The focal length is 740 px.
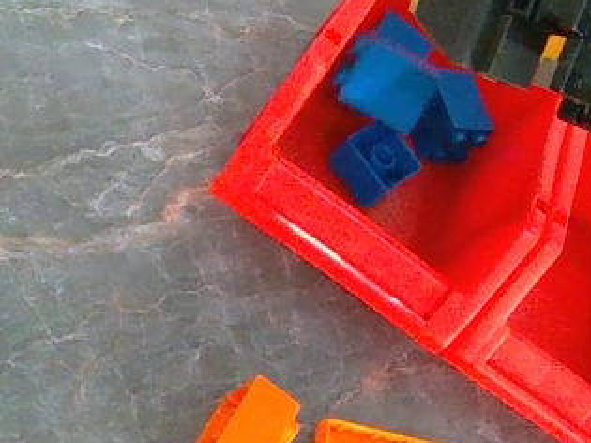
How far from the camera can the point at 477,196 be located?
363mm

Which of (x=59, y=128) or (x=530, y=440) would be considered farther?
(x=530, y=440)

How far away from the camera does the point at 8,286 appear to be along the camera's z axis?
26.7 centimetres

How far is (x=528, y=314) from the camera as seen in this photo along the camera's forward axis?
1.264ft

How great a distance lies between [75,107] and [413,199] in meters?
0.170

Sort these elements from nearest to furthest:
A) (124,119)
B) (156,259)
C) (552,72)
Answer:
(552,72) → (156,259) → (124,119)

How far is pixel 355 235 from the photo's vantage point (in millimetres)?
300

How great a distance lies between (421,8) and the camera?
0.260 meters

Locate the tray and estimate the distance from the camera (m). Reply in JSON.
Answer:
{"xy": [338, 220], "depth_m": 0.298}

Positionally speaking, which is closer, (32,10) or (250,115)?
(32,10)

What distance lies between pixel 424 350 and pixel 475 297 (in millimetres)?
54

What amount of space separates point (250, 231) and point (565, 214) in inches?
5.41

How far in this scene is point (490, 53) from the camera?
0.772 ft

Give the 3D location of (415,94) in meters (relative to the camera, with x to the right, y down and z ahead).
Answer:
(0.060, -0.063, 0.365)

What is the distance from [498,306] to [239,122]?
14.7cm

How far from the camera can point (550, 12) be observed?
0.708 ft

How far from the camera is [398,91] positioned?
1.167 feet

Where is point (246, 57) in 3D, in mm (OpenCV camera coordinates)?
(-23, -82, 374)
